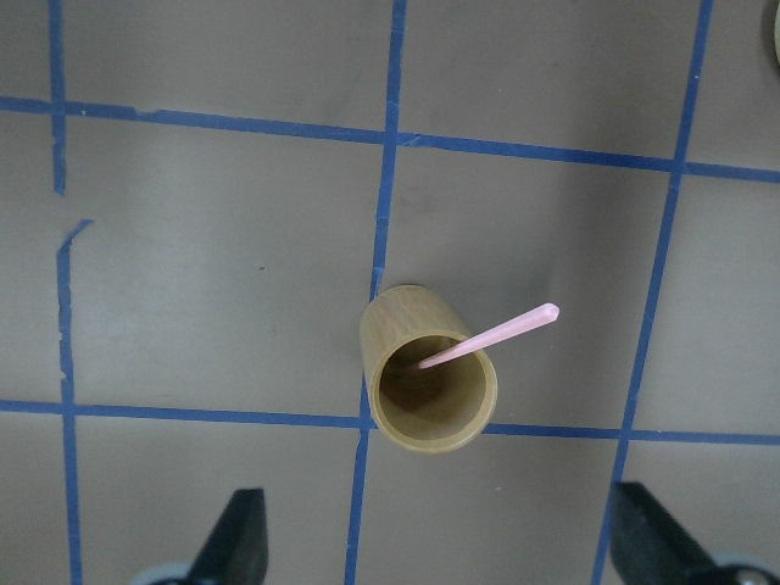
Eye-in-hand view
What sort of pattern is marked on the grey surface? Blue lines cross it to form a grid.
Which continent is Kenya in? Kenya is in Africa.
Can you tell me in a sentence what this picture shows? A tan cup lies tipped over on a grey surface marked with blue lines, with a pink stick poking out of it and dark gripper fingers at the bottom edge.
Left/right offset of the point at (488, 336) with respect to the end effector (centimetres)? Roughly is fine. right by 4
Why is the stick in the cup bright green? It isn't green; it's pink.
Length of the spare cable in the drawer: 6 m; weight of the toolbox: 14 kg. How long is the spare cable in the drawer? 6 m
